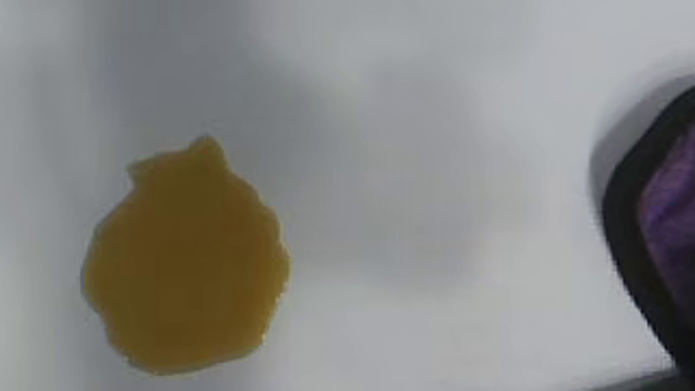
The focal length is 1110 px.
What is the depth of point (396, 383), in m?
0.305
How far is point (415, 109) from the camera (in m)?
0.306
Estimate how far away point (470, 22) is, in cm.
30.1
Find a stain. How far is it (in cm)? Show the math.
Pixel: (187, 266)
Edge pixels: (134, 164), (232, 358)
Size in pixels = sqrt((232 - 134)^2 + (358 - 164)^2) = 217 px
True size: about 6.6 cm
Depth = focal length * true size / size in pixels = 1110 * 6.6 / 217 = 33.8 cm
